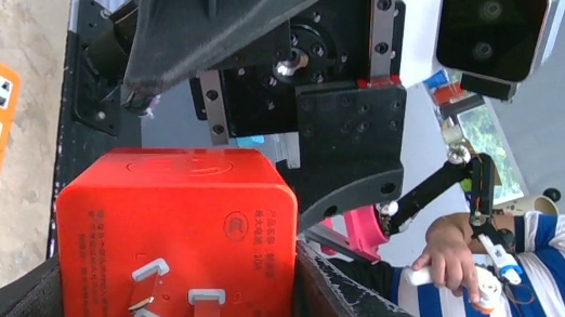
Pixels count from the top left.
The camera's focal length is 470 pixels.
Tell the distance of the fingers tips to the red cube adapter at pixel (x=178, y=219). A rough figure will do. Around 4 cm to the red cube adapter at pixel (x=178, y=219).
